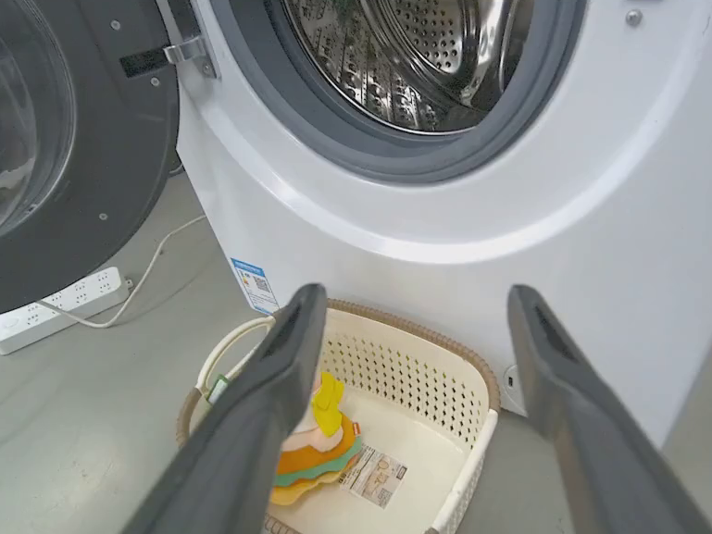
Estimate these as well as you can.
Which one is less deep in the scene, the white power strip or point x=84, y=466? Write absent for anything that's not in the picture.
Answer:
Point x=84, y=466.
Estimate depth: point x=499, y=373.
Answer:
~49.3 cm.
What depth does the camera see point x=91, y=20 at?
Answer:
~41.3 cm.
